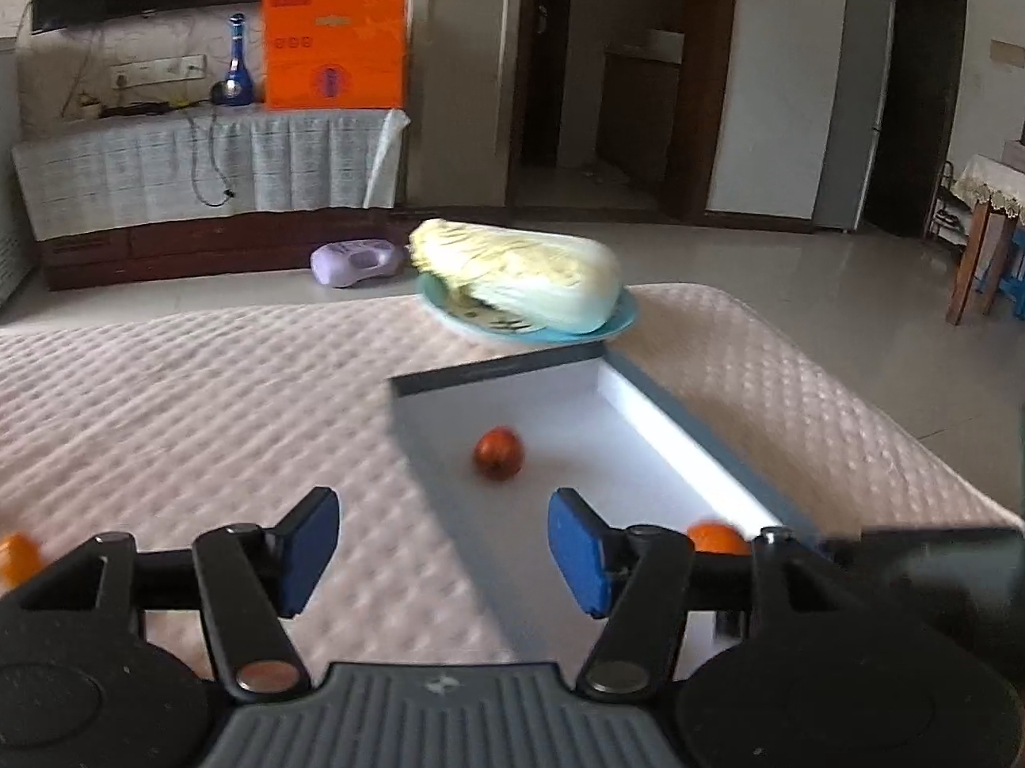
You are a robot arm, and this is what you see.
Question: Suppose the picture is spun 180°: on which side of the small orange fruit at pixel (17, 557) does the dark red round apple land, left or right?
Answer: Left

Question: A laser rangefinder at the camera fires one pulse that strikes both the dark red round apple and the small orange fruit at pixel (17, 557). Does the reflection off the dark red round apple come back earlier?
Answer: No

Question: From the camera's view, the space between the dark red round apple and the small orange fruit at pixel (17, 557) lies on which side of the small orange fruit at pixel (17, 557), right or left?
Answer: Right

